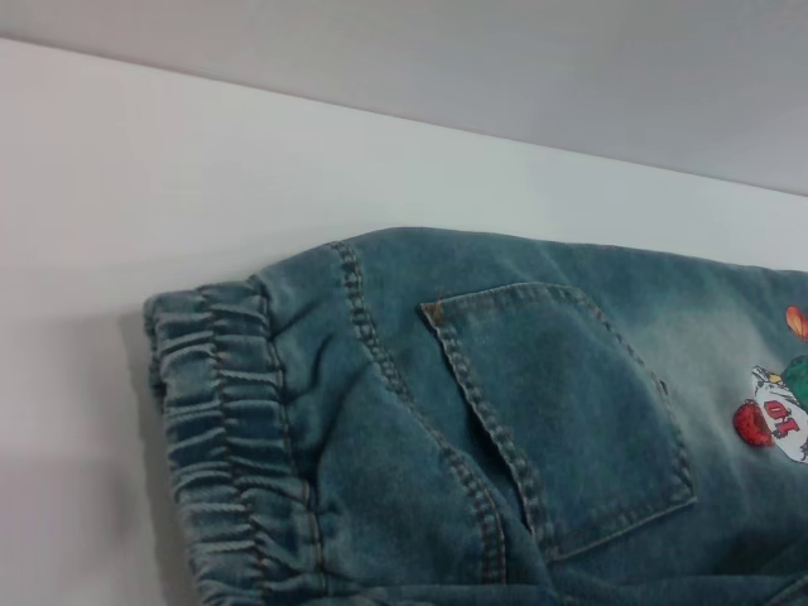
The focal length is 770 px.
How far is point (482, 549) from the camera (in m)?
0.263
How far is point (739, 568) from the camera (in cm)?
34.0
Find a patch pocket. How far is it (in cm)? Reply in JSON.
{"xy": [571, 407], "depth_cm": 33.9}
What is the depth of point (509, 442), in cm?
31.1
